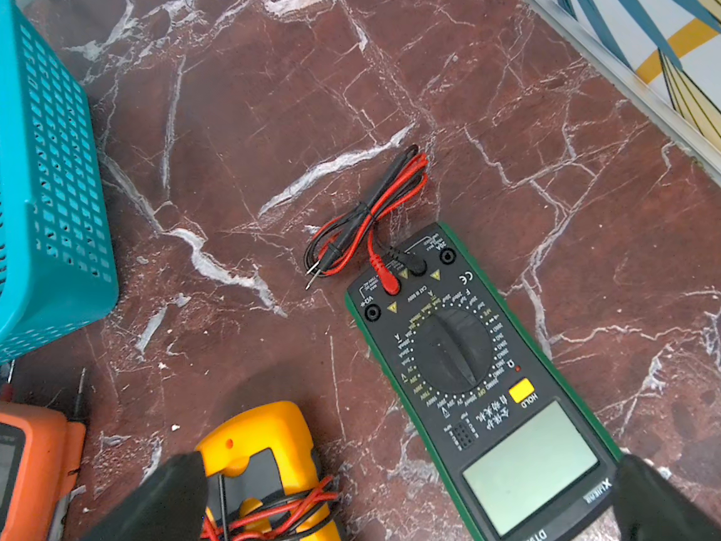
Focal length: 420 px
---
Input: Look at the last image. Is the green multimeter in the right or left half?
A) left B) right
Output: B)
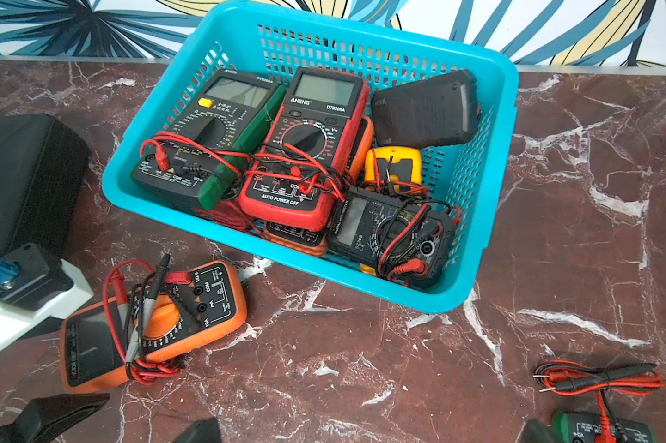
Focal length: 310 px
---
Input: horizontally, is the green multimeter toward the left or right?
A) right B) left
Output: B)
